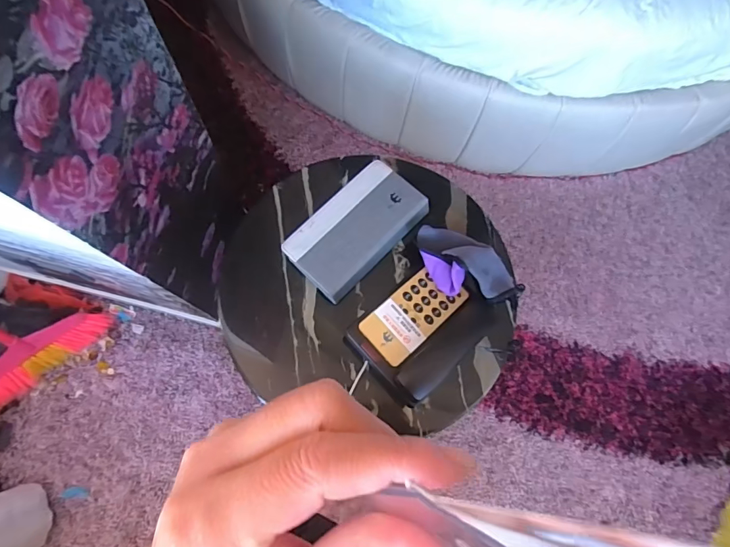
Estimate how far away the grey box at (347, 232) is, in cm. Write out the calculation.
Edges: (306, 277), (404, 180)
True span: about 23.0 cm
Span in pixels = sqrt((404 - 306)^2 + (277 - 180)^2) = 138 px
Focal length: about 440 px
Depth = focal length * true span / span in pixels = 440 * 23.0 / 138 = 73.3 cm
